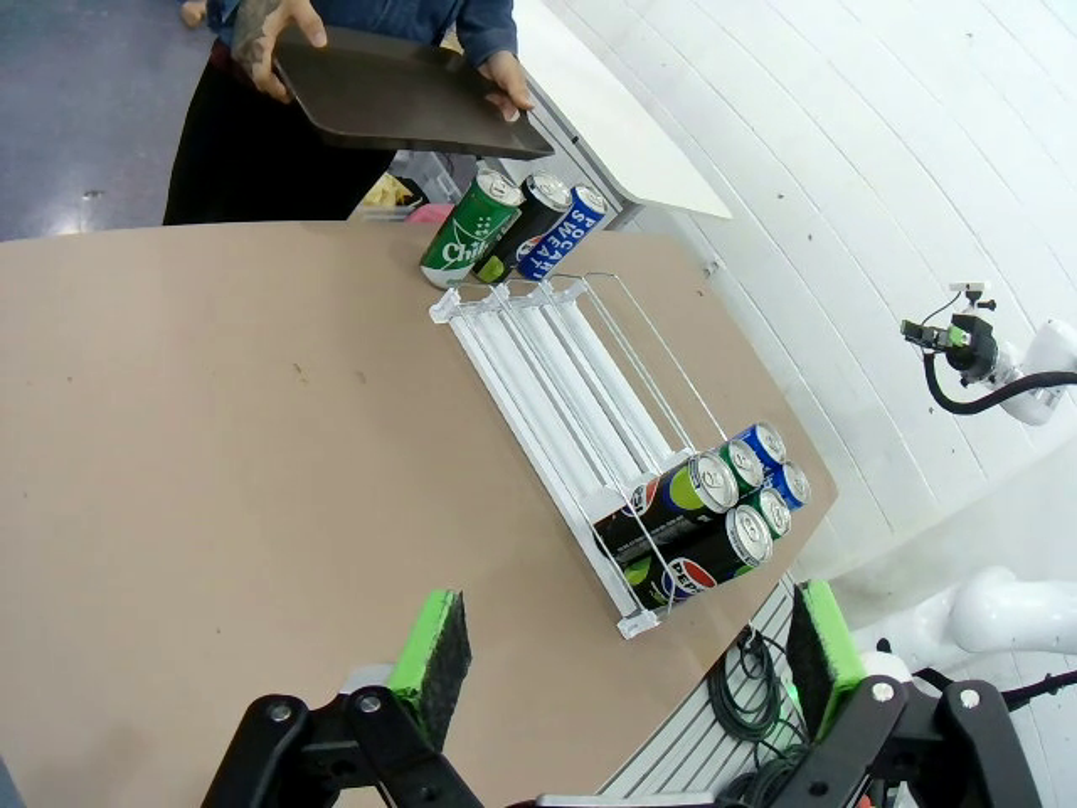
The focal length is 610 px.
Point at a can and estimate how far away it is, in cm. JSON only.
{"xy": [488, 209], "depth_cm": 56.1}
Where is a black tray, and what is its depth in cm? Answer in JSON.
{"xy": [372, 91], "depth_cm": 67.0}
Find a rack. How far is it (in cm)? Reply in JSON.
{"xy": [584, 408], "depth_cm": 67.3}
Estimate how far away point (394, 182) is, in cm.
197.7
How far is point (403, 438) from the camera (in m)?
0.512
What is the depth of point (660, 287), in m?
0.983
